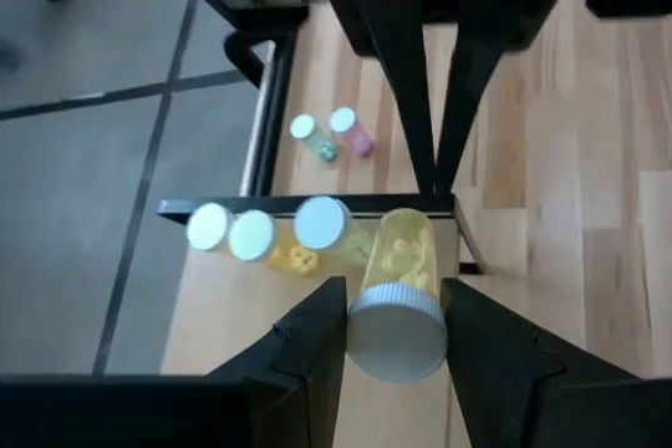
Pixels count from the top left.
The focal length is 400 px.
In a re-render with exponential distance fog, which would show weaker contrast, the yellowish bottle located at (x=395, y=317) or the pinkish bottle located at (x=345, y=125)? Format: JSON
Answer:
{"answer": "the pinkish bottle"}
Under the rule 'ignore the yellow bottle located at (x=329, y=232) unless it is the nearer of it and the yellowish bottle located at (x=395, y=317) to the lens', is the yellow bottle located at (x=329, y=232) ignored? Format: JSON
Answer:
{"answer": "yes"}
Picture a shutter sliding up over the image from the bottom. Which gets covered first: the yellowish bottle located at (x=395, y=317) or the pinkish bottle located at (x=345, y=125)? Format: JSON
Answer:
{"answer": "the yellowish bottle"}
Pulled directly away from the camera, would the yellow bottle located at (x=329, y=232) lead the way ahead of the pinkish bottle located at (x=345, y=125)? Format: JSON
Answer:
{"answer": "no"}
